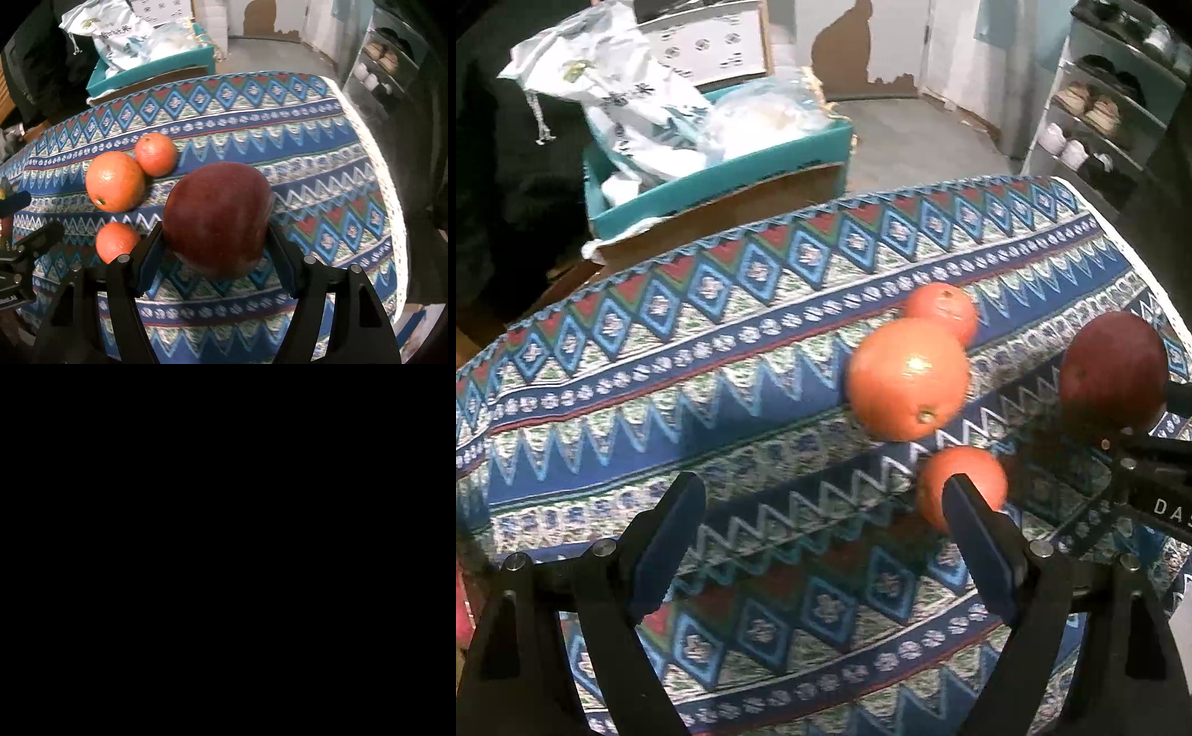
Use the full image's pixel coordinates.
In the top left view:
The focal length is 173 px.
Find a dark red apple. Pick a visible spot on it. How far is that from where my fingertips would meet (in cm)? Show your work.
Where the fingertips would meet: at (218, 228), depth ~ 12.9 cm
Dark red apple: at (218, 218), depth ~ 8.2 cm
Ahead = object depth - fingertip depth = 8.2 - 12.9 = -4.7 cm
Right of the fingertips ~ 0.0 cm
Down from the fingertips ~ -1.8 cm
Distance = sqrt(ahead**2 + right**2 + down**2) = sqrt((-4.7)**2 + 0.0**2 + (-1.8)**2) = 5.0 cm
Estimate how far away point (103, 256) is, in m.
0.118
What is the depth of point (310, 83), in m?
0.198
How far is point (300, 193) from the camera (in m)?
0.164
